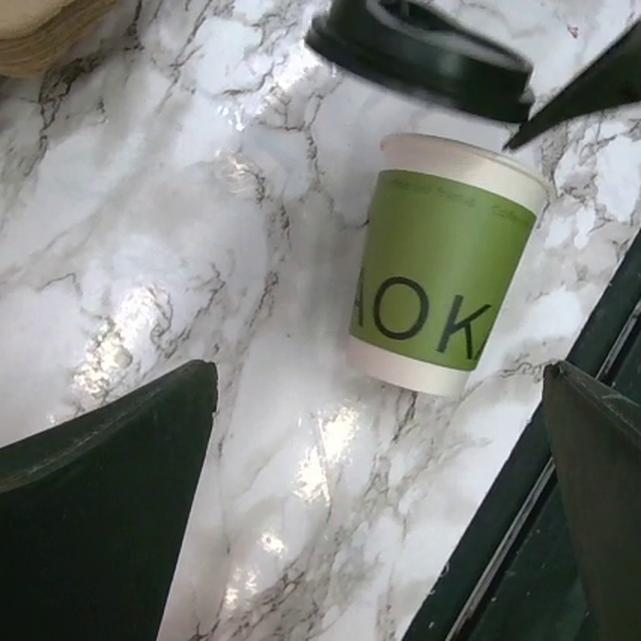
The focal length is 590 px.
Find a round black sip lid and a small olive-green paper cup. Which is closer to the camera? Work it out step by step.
Round black sip lid: at (390, 39), depth ~ 18.6 cm
Small olive-green paper cup: at (453, 211), depth ~ 24.4 cm
Comparison: 18.6 < 24.4
Answer: round black sip lid
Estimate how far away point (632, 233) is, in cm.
37.8
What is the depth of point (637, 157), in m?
0.380
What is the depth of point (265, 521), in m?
0.308
